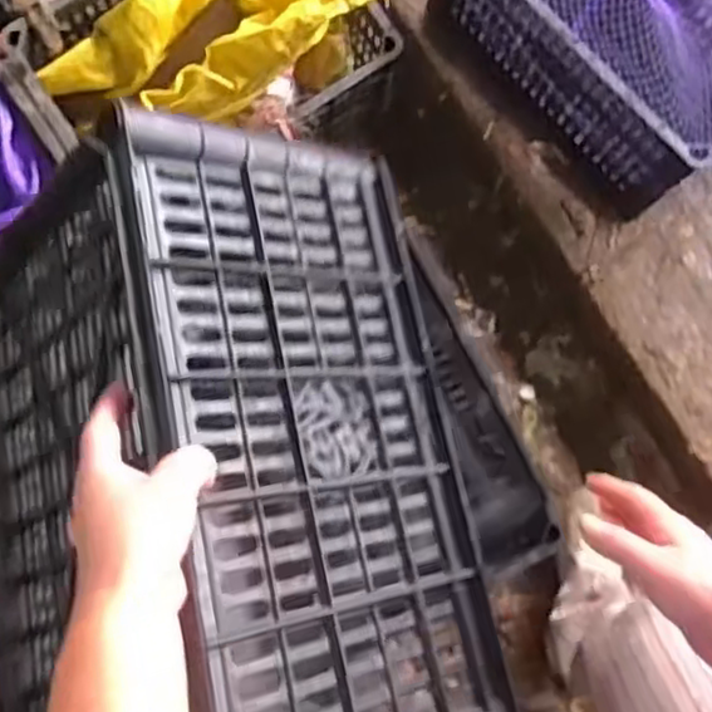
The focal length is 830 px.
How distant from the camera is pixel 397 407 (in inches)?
23.04

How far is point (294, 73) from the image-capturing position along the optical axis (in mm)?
1124

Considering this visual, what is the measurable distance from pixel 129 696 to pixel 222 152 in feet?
1.102

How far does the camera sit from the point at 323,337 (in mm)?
566

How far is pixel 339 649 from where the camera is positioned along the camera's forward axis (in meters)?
0.489

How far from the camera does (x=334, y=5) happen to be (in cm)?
98.1

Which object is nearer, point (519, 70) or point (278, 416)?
point (278, 416)

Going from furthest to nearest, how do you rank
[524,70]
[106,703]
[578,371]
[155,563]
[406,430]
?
[578,371] > [524,70] > [406,430] > [155,563] > [106,703]

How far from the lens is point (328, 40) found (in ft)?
3.695

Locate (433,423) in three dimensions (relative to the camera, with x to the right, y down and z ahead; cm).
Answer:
(5.5, 4.7, 59.6)

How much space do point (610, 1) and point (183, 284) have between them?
30.77 inches

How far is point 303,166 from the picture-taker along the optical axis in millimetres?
601

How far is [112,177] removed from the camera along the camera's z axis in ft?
1.630

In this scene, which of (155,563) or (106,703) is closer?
(106,703)

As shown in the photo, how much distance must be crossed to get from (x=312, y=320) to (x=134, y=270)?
13.0 centimetres

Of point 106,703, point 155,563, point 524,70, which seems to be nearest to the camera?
point 106,703

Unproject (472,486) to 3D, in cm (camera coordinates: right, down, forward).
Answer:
(10.6, 11.7, 76.5)

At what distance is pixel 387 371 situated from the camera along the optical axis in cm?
58.7

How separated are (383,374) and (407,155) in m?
0.719

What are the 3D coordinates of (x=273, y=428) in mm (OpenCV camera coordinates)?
(-51, 44, 522)

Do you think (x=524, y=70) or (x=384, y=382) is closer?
(x=384, y=382)

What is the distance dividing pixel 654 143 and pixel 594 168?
0.171 meters

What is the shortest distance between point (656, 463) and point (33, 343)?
2.957 ft
